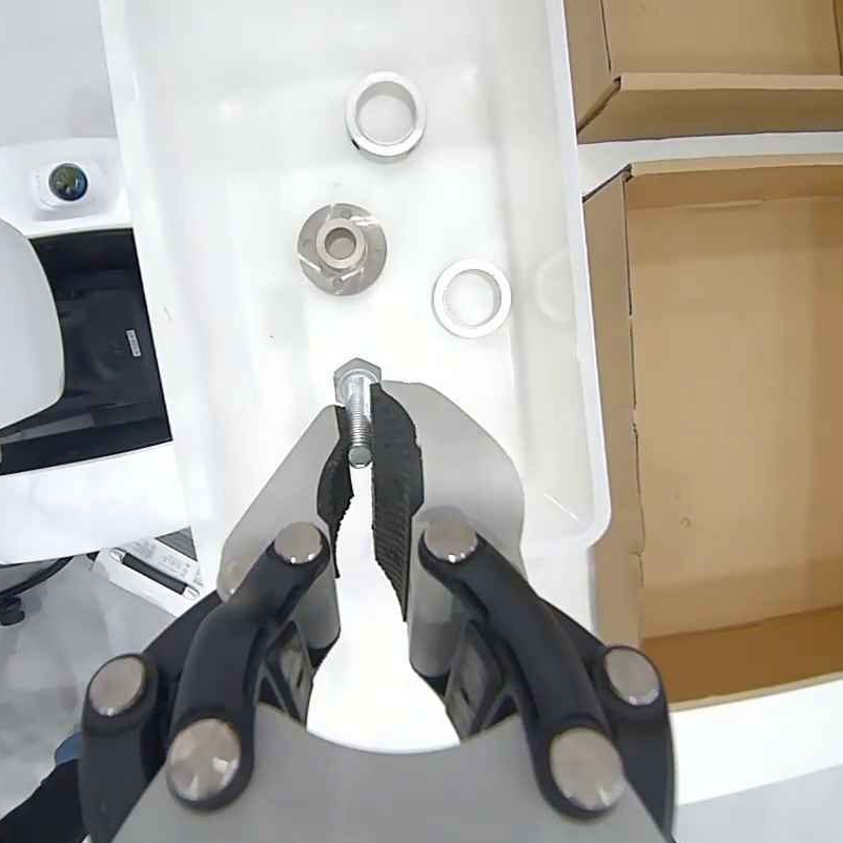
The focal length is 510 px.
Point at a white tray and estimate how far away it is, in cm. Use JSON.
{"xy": [567, 230], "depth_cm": 23.6}
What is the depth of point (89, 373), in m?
0.748
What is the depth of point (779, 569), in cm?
36.0
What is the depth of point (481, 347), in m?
0.336
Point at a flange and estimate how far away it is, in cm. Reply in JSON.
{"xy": [343, 247], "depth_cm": 30.6}
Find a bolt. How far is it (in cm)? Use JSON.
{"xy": [358, 397], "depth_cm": 13.0}
